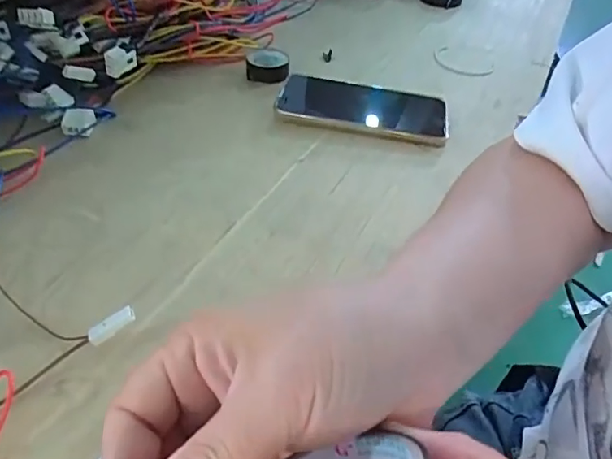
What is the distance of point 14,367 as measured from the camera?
27.8cm

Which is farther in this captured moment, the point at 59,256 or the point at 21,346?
the point at 59,256

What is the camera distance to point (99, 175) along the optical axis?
403mm

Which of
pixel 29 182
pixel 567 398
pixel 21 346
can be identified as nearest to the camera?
pixel 21 346

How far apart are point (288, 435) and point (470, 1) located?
0.793 metres

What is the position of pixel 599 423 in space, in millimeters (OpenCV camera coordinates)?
(132, 87, 225)

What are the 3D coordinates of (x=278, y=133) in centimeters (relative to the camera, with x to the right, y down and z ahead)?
(-2.6, -8.9, 47.3)

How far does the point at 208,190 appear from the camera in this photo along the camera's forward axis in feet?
1.315

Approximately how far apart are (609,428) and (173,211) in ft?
0.966

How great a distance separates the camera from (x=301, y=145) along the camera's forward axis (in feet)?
1.479

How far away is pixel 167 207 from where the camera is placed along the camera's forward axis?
0.378 meters

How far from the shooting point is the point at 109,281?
328 millimetres

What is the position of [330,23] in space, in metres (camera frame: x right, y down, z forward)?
(0.032, -0.271, 0.665)

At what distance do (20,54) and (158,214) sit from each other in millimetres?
207

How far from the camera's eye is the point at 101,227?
36.5 centimetres

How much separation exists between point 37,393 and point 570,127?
0.313 m

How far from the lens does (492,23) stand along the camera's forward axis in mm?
720

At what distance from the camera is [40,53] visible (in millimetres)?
446

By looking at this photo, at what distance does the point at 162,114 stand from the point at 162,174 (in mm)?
91

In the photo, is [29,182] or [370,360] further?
[29,182]

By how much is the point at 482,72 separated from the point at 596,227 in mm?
371

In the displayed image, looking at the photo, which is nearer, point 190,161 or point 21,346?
point 21,346

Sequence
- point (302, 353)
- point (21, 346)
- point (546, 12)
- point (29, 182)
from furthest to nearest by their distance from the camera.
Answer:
point (546, 12), point (29, 182), point (21, 346), point (302, 353)
